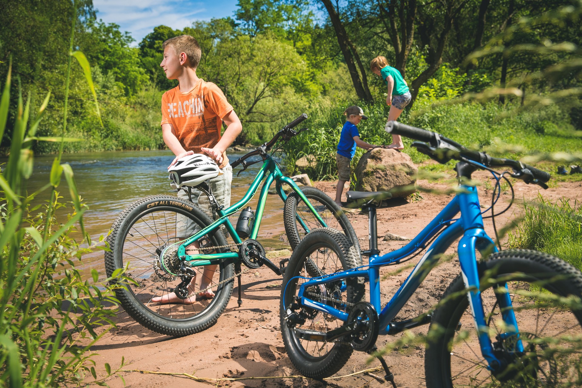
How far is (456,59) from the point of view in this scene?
29.3m

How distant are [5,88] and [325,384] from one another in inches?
79.3

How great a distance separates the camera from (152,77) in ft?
182

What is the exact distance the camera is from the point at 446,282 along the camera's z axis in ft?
11.2

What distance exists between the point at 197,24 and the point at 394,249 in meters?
28.1

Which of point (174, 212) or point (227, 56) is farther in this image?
point (227, 56)

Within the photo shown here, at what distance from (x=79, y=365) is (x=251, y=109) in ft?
94.5

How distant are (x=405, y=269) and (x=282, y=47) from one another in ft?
99.0

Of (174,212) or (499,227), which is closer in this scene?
(174,212)

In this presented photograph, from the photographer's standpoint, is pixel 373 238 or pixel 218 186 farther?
pixel 218 186

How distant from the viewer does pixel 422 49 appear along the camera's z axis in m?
19.5

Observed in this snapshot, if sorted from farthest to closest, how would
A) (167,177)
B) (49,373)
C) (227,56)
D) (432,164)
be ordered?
1. (227,56)
2. (167,177)
3. (432,164)
4. (49,373)

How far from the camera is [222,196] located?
3676mm

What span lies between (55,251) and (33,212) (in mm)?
8648

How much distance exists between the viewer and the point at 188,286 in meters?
3.56

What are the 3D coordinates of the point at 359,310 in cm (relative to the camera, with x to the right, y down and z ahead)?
(34, 58, 204)

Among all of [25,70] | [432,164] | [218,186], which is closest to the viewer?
[218,186]

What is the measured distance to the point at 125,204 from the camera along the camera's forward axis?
8.95 m

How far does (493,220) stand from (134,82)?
57.3 m

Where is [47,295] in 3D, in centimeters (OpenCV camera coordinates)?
(-177, 73, 298)

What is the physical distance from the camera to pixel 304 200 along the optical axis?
3754 millimetres

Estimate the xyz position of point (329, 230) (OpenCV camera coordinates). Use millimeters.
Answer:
(225, 214, 2389)

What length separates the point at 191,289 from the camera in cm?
356
